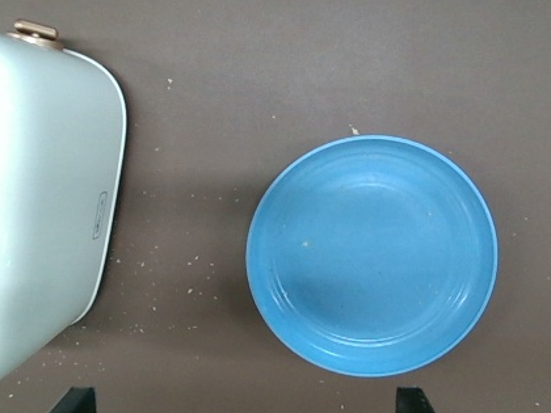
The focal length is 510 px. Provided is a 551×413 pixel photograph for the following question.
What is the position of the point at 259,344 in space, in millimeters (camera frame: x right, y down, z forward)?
(-14, 121, 447)

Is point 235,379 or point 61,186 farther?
point 235,379

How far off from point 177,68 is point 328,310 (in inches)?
9.28

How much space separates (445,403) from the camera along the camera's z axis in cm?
44.7

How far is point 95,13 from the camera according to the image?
40.8 cm

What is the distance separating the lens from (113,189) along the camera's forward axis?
410 mm

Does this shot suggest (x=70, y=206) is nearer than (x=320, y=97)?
Yes

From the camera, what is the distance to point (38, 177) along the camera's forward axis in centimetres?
29.2

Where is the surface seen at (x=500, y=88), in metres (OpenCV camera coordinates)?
(0.179, -0.094, 0.402)

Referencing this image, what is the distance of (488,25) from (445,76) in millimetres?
50

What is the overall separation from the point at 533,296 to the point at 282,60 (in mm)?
289

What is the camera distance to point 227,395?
457 mm

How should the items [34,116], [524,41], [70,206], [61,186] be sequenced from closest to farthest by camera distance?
[34,116] → [61,186] → [70,206] → [524,41]

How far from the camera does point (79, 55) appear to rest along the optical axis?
0.400 m

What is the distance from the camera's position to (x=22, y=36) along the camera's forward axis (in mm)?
373

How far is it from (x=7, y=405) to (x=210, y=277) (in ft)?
0.760

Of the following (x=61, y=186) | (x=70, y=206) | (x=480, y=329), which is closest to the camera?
(x=61, y=186)

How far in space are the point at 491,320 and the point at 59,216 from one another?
35.3 cm

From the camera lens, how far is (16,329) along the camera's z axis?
0.306 meters

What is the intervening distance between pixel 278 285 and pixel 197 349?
0.320 feet

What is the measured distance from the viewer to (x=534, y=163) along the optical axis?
410 millimetres

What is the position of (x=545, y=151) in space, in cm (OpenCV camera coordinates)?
(21.9, -4.5, 40.8)

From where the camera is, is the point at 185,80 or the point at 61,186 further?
the point at 185,80
